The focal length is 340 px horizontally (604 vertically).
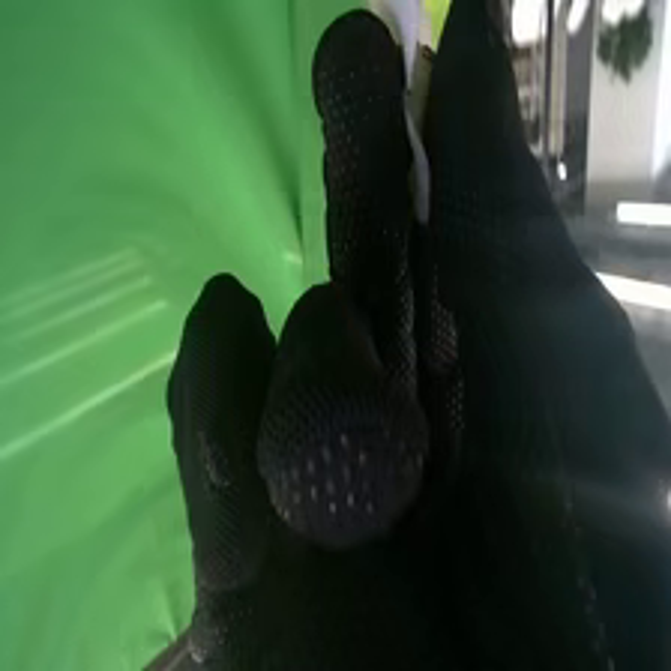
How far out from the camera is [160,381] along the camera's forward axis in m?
0.881

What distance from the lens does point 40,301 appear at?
2.380 ft

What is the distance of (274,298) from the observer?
1.055 metres

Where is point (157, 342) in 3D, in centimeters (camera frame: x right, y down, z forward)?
(-46.7, 1.4, 86.6)

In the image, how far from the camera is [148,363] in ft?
2.824

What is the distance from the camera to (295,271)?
107.7 centimetres

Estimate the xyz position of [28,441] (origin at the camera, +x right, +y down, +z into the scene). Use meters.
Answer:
(-0.701, 0.138, 0.758)

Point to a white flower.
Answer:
(417, 151)

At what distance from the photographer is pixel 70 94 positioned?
0.665 m

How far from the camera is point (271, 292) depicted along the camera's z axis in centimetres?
105.1

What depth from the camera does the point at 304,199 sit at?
1.079 metres
